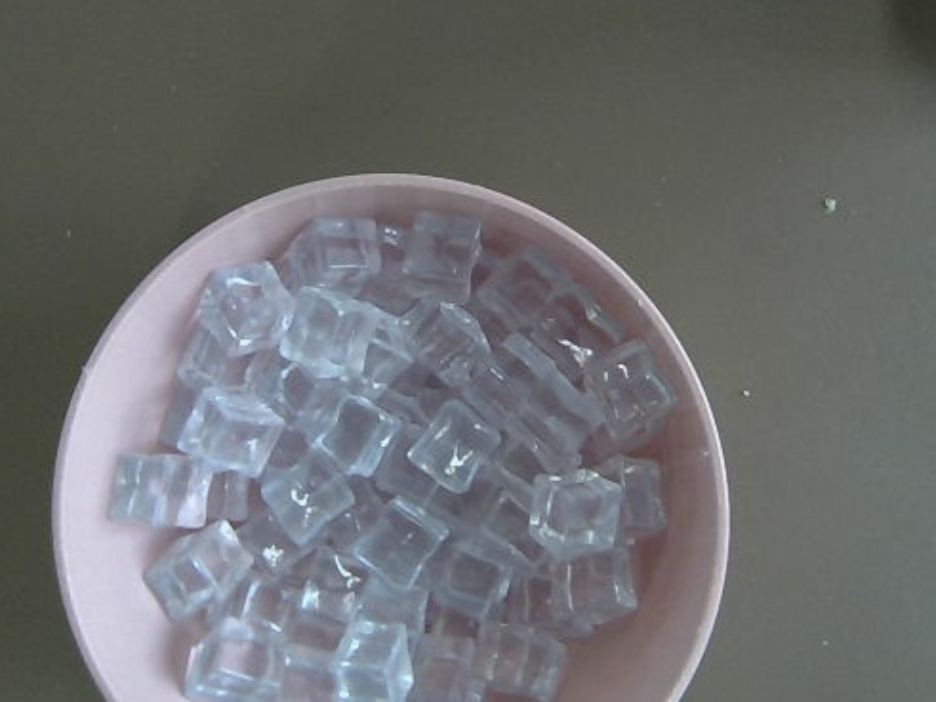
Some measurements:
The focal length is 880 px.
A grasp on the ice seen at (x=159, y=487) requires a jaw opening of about 3 cm.
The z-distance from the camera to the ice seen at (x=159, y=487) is 28 cm.
